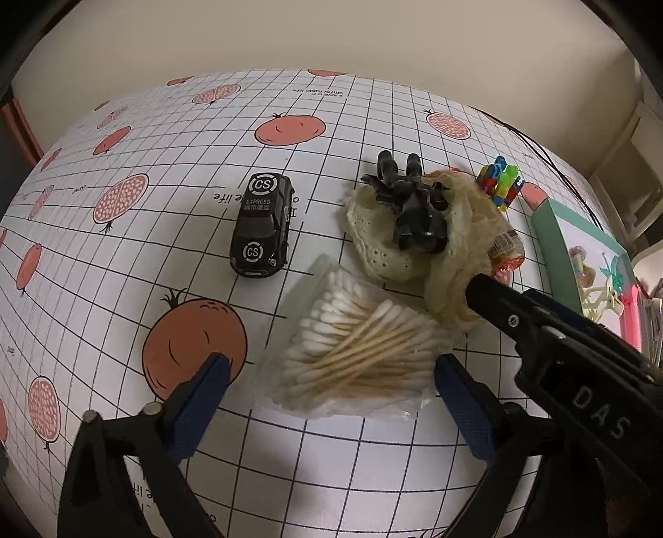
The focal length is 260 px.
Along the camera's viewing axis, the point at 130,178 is 182 mm out.
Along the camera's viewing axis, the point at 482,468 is 104 mm out.
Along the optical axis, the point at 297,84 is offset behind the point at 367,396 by 160 mm.
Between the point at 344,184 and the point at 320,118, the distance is 111 mm.
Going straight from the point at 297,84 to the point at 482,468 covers 447 mm.
